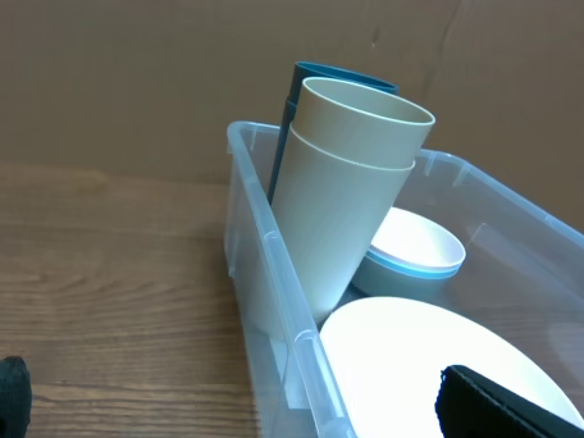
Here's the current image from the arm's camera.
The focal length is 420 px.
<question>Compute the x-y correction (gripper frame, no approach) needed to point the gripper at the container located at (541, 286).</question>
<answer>Right: 26.4 centimetres; down: 12.7 centimetres</answer>
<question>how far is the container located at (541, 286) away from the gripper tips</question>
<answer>About 37.2 centimetres</answer>
